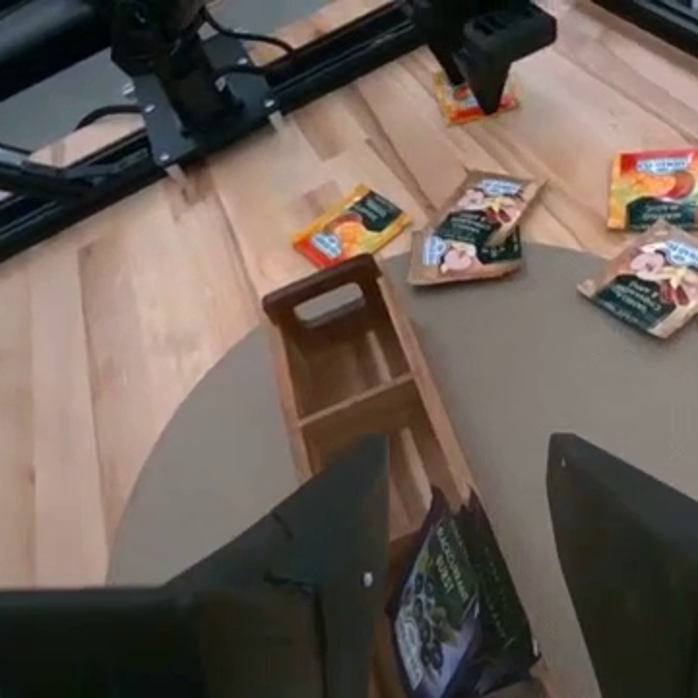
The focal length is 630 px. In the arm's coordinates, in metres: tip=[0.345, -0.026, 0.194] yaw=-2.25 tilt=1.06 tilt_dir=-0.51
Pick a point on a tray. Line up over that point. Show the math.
Tray: pixel (353, 369)
Where the gripper would land: (577, 688)
Gap right in the picture ≈ -0.106 m
Gap up in the picture ≈ 0.179 m
Picture right, in the arm's axes = (cos(yaw), sin(yaw)) = (cos(-2.25), sin(-2.25)) = (-0.628, -0.778)
Picture up, in the arm's axes = (-sin(yaw), cos(yaw)) = (0.778, -0.628)
Move = gap right · picture right + gap up · picture up = -0.106 · (-0.628, -0.778) + 0.179 · (0.778, -0.628) = (0.206, -0.030) m
New position = tip + move = (0.345, -0.026) + (0.206, -0.030) = (0.551, -0.056) m
Distance to move = √(0.206² + (-0.030)²) = 0.208 m
Lined up before the move (within 0.02 m)? 0.208 ≥ 0.02, so no
